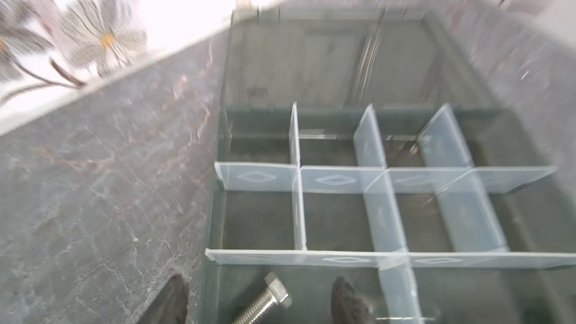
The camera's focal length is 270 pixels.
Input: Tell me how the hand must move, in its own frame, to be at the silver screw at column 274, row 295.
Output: 1.4 centimeters right, 10.6 centimeters down, 6.8 centimeters forward
